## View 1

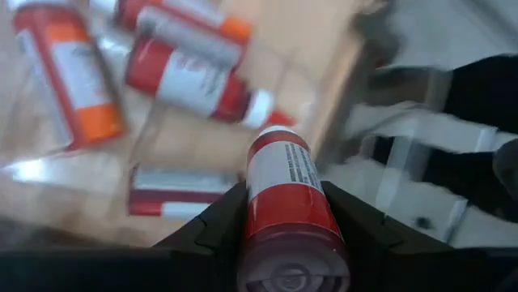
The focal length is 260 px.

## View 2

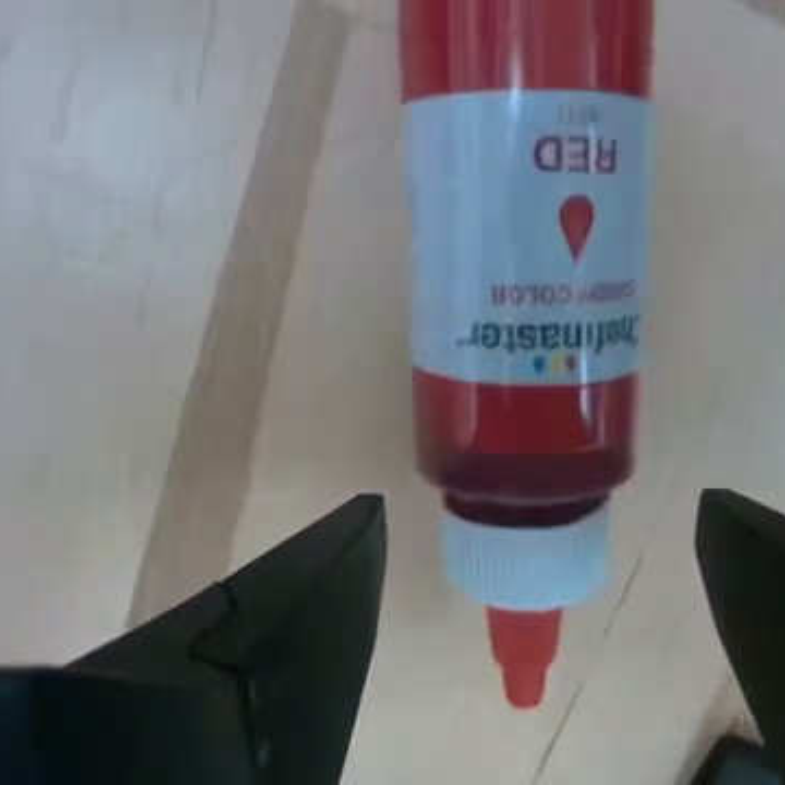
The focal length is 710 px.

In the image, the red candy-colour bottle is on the right.
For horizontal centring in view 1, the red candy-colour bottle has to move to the right.
